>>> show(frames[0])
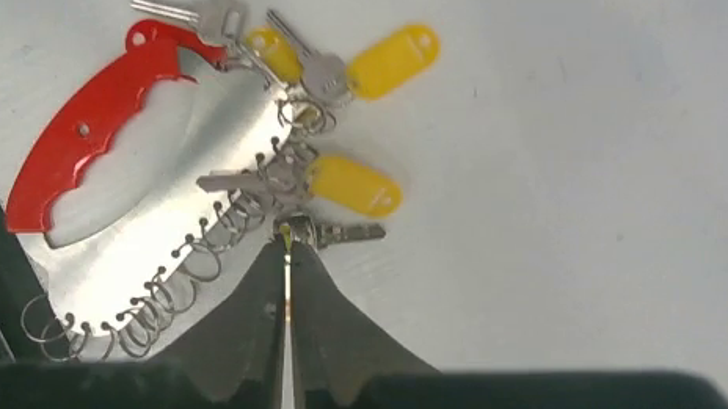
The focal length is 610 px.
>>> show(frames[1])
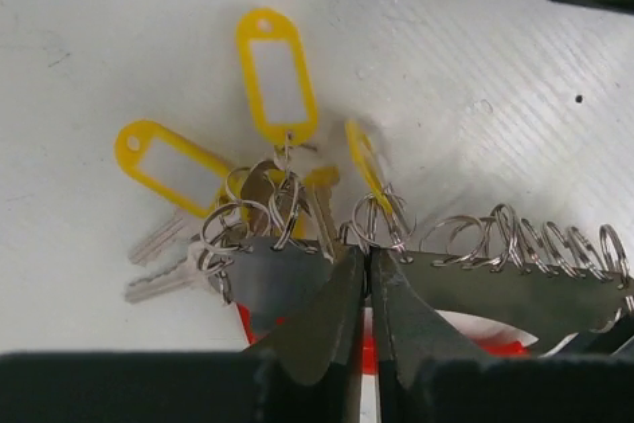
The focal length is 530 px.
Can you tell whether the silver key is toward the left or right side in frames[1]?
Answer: left
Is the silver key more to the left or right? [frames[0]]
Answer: left
